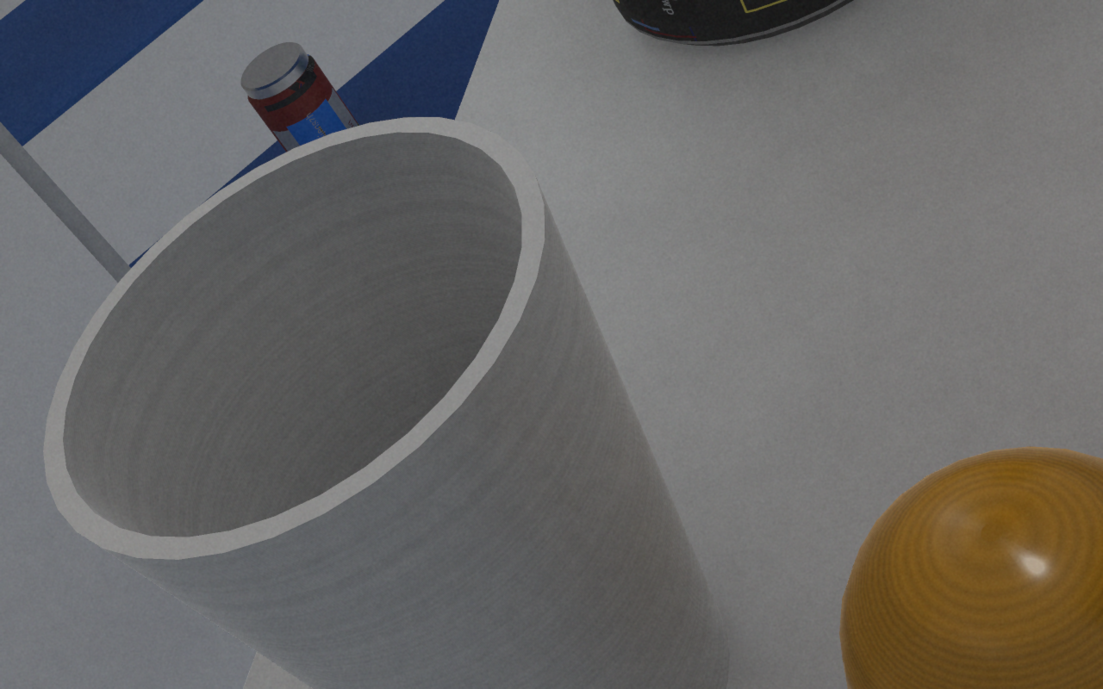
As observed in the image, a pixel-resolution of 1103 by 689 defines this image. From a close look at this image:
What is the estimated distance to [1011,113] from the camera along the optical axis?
0.973 ft

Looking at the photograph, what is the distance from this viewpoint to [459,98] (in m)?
1.574

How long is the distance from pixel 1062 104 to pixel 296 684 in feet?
0.604

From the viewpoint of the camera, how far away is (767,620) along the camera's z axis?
244 mm

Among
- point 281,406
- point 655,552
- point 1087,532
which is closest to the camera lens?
point 1087,532

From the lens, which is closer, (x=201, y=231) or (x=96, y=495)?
(x=96, y=495)

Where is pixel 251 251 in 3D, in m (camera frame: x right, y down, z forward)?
(-0.044, -0.014, 0.220)

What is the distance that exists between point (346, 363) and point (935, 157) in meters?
0.132

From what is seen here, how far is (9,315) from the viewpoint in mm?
2297

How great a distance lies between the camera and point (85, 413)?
200mm

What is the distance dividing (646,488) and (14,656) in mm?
1722

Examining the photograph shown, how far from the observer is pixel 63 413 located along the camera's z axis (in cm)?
19.7

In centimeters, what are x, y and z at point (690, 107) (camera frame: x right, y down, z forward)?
(3.2, -5.4, 34.3)

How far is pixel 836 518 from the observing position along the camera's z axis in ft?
0.823

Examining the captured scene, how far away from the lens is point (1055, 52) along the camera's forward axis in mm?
303

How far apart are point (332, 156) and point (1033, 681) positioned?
0.380 feet

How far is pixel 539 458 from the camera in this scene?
0.178 meters

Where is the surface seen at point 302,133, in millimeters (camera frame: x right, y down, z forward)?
(-255, -217, 1537)

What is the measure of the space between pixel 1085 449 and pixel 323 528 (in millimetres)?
133

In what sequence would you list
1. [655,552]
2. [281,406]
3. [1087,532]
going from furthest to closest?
[281,406] → [655,552] → [1087,532]

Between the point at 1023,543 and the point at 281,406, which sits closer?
the point at 1023,543

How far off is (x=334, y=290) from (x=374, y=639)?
64 mm
